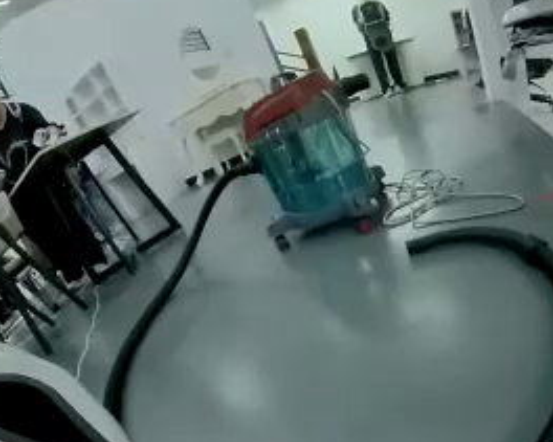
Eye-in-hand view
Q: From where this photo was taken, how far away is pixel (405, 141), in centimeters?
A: 166.0 cm
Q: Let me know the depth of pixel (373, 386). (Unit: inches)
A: 15.4 in
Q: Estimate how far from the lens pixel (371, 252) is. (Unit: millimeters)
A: 745 mm
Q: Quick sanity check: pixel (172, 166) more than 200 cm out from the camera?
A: Yes
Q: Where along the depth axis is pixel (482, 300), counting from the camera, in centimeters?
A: 43.8 cm
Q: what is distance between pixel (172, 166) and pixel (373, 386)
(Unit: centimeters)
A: 412.8 cm
